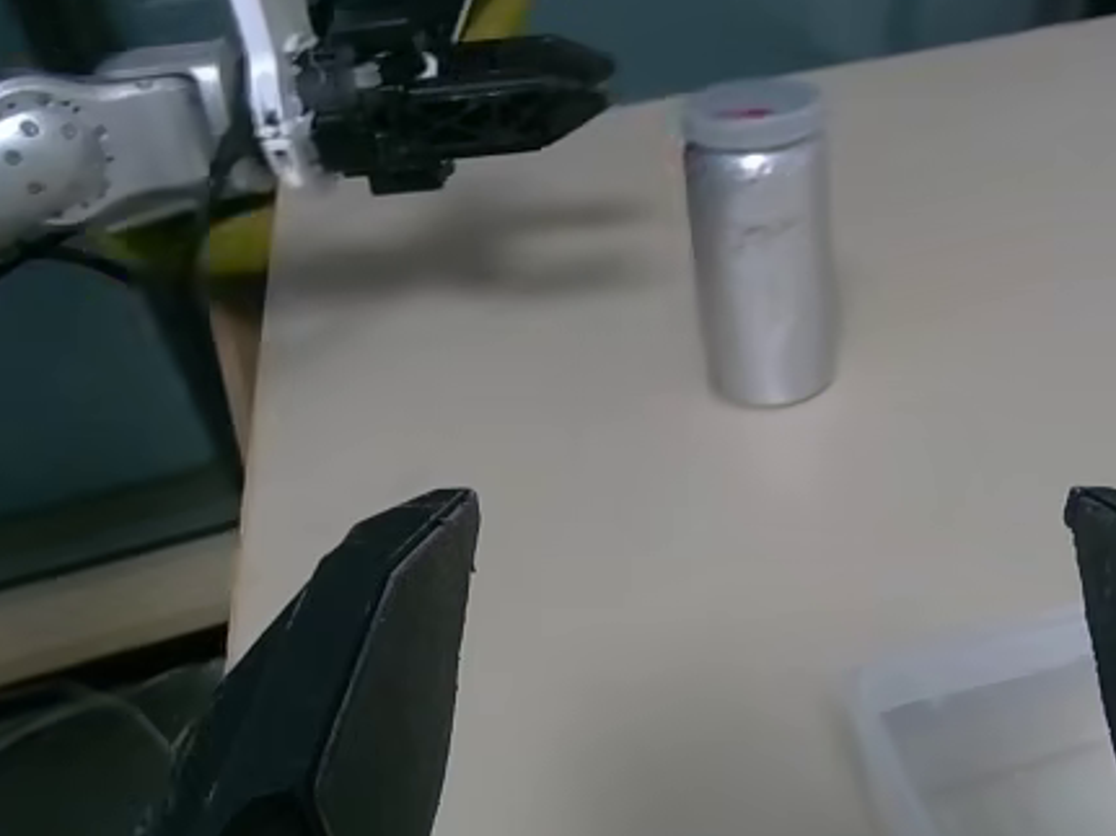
How long is the silvery-white bottle from one end to the other? 11.9 centimetres
Tell me the distance between the camera and the silvery-white bottle. 35.0 centimetres
Jaw opening for the silvery-white bottle? 5.1 centimetres
